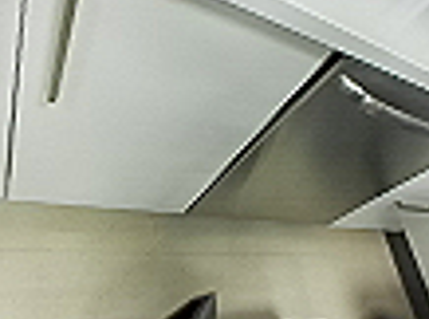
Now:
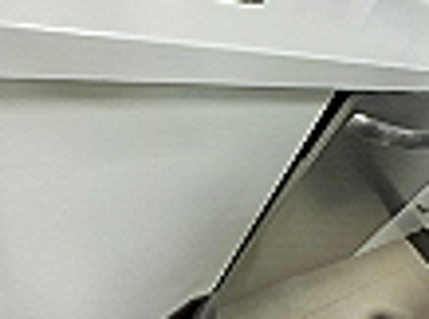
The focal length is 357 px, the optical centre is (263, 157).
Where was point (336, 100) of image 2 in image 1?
[332, 58]
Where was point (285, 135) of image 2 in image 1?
[287, 73]
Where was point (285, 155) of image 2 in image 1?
[284, 90]
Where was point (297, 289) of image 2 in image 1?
[271, 232]
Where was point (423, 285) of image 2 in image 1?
[382, 277]
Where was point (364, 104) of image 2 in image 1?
[351, 68]
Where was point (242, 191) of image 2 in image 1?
[245, 107]
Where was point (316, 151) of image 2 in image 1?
[308, 95]
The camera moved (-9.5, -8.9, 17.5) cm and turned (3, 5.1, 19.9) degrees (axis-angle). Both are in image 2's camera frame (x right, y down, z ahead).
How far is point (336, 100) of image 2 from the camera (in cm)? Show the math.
Match in image 1: (332, 58)
Lens distortion: small
Without the rotation = (332, 58) rotated by (-3, -5.1, -19.9) degrees = (266, 67)
Shift in x = 266 - 336 = -70 px
Pixels from centre = 266 - 263 = 3 px
Depth = (focal length × move right - pixels from centre × move ahead) / shift = (357 × (-9.5) - 3 × 17.5) / (-70) = (-3391.5 - 52.5) / (-70) = -3444 / (-70) = 49.2 cm
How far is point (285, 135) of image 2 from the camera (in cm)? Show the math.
Match in image 1: (287, 73)
Lens distortion: small
Without the rotation = (287, 73) rotated by (-3, -5.1, -19.9) degrees = (229, 94)
Shift in x = 229 - 285 = -56 px
Pixels from centre = 229 - 263 = -34 px
Depth = (focal length × move right - pixels from centre × move ahead) / shift = (357 × (-9.5) - (-34) × 17.5) / (-56) = (-3391.5 - (-595)) / (-56) = -2796.5 / (-56) = 49.9 cm
